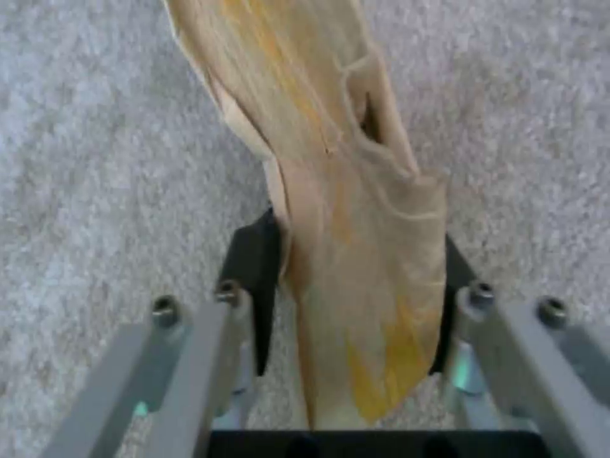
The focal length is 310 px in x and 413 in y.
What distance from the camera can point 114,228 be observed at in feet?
0.399

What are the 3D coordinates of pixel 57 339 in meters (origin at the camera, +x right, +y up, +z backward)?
(-0.100, -0.033, -0.123)

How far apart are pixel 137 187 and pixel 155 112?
2.8cm

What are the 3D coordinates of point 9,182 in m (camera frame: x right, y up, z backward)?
(-0.121, 0.014, -0.125)

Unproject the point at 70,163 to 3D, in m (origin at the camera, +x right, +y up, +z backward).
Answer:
(-0.095, 0.020, -0.123)

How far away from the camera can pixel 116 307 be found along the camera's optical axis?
121mm

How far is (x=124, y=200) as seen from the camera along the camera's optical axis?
0.399ft

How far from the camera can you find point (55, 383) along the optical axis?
12.3 centimetres

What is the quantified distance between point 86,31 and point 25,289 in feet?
0.272

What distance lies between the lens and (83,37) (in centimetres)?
12.7

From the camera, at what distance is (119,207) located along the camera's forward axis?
4.79 inches

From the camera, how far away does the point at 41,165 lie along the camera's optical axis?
124 millimetres

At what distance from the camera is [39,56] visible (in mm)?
126

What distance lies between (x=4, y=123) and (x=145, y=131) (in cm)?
5.7

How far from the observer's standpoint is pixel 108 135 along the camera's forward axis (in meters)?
0.123

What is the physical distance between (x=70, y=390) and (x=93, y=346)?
0.65 inches

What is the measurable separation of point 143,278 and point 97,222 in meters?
0.025
